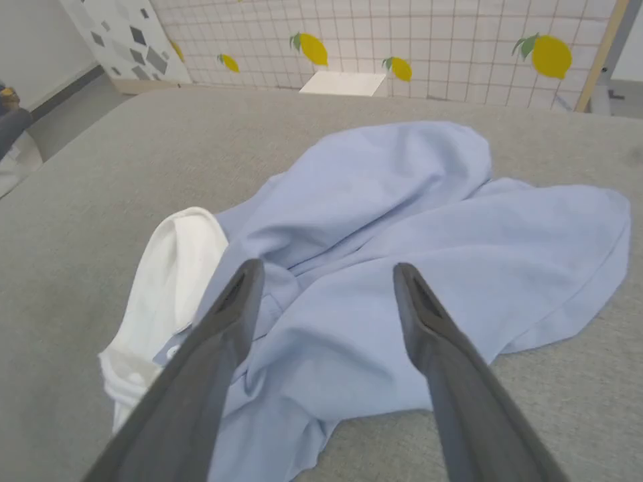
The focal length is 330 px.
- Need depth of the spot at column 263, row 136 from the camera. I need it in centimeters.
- 41.0 cm
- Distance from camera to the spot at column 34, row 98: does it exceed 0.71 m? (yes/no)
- Yes
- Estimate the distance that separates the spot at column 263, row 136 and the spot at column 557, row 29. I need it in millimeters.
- 675 mm
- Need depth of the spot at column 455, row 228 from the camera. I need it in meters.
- 0.223 m
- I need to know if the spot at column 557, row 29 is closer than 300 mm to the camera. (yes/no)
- No
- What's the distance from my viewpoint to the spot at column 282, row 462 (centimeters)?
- 20.1 cm
